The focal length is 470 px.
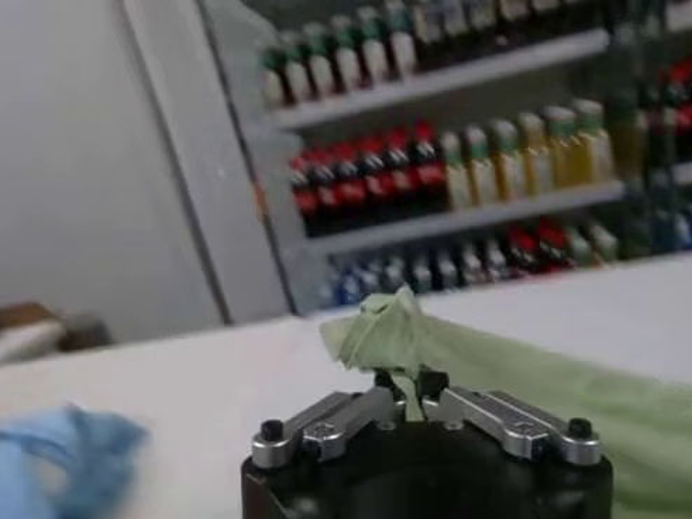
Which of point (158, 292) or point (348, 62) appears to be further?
point (158, 292)

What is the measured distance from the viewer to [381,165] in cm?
125.3

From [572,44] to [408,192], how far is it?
0.531m

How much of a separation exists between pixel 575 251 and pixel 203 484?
3.673 feet

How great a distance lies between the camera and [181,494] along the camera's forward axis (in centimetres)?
37.2

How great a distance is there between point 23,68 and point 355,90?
156.8cm

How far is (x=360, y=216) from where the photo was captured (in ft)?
4.323

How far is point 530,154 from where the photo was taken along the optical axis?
116.7cm

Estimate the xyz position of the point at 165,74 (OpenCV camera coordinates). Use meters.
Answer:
(-0.702, -0.725, 1.885)

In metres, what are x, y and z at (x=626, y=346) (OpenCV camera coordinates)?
(0.241, 0.074, 0.379)

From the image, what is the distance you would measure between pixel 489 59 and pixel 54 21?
5.683 feet

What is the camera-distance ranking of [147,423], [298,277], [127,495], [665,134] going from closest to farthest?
[127,495]
[147,423]
[665,134]
[298,277]

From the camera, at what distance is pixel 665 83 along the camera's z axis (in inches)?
37.98

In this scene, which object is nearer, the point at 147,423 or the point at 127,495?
the point at 127,495

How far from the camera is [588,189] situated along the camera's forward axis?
1128 millimetres

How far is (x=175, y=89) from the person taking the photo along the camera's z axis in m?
1.897

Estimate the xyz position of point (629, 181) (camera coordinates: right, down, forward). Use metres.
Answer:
(0.695, -0.192, 1.086)

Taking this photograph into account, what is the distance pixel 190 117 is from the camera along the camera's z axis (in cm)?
191.9

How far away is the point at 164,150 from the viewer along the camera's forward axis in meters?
1.973

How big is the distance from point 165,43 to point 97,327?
1376 mm

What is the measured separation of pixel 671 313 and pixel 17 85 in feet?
7.979

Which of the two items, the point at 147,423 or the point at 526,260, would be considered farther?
the point at 526,260

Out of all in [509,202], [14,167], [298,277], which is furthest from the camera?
[14,167]
